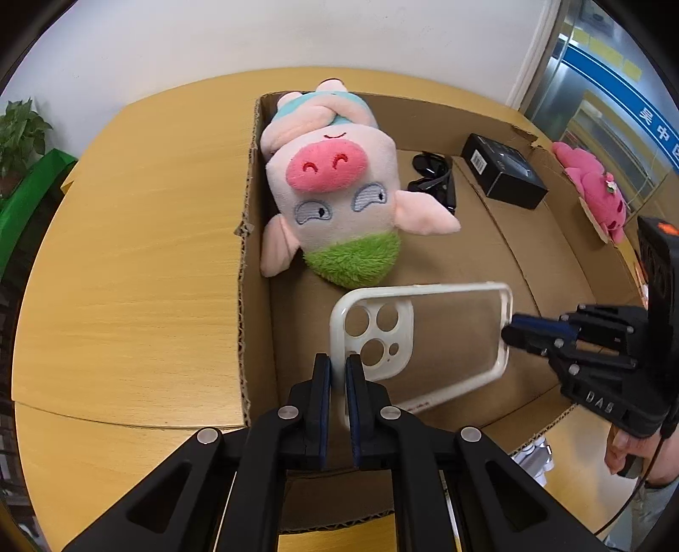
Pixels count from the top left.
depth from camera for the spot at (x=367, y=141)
About 13.9 centimetres
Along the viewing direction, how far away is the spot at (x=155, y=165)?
About 27.3 centimetres
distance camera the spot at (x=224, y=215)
About 23.6 centimetres
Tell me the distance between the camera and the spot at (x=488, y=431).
About 14.8 centimetres
